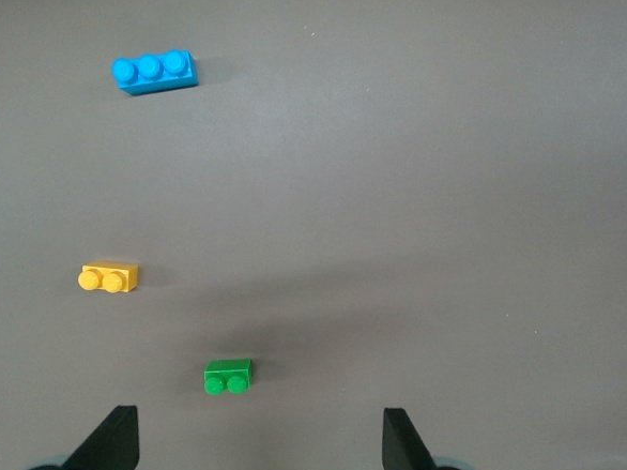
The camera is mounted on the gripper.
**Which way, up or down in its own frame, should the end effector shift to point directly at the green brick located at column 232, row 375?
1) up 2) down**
2) down

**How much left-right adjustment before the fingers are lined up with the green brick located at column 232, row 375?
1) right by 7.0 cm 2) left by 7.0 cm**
2) left by 7.0 cm

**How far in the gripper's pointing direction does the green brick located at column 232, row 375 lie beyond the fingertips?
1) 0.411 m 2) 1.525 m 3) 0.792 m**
1) 0.411 m

